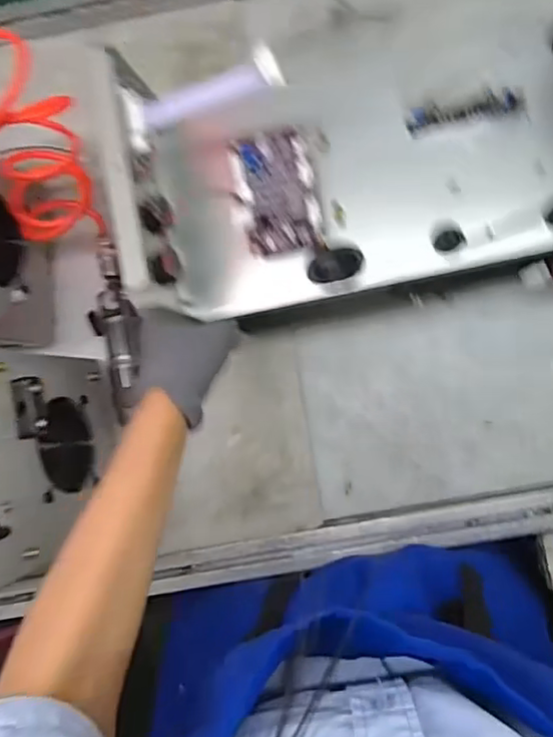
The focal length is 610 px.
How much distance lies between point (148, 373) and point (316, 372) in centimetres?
22.9

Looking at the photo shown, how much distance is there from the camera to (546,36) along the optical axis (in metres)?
0.453

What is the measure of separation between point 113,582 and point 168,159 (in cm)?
33.3

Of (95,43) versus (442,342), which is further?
(95,43)

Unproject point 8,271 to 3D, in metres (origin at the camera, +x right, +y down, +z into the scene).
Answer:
(-0.253, -0.096, 0.634)

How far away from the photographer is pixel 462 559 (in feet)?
1.813

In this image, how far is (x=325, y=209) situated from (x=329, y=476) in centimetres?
29.7

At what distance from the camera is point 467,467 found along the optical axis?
24.43 inches

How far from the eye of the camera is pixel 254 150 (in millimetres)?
469

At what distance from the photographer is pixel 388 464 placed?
644 mm

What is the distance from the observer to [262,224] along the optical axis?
1.546 feet

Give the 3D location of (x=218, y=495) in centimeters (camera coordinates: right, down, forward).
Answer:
(-5.6, 13.7, 68.4)

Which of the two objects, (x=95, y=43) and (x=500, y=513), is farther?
(x=95, y=43)

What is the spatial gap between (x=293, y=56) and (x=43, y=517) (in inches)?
20.43

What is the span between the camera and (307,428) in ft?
2.166

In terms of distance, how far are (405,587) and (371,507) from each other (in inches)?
5.40

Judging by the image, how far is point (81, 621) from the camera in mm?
404

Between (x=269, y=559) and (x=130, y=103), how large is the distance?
0.466 m

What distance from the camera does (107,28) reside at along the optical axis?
70.1cm

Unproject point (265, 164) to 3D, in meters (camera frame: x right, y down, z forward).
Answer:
(-0.005, -0.158, 0.470)
